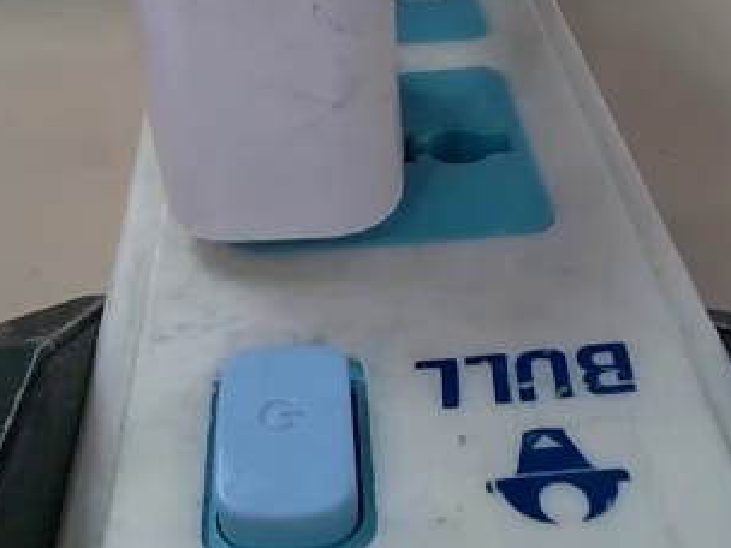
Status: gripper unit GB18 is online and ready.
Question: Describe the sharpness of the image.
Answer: Slightly soft, but the main objects are clear.

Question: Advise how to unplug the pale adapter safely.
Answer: Grip its body and pull straight out.

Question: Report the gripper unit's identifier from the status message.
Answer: The gripper unit's identifier is GB18.

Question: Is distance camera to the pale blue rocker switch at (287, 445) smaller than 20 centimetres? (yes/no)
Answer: yes

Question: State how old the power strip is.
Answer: The photo can't tell me how old the power strip is.

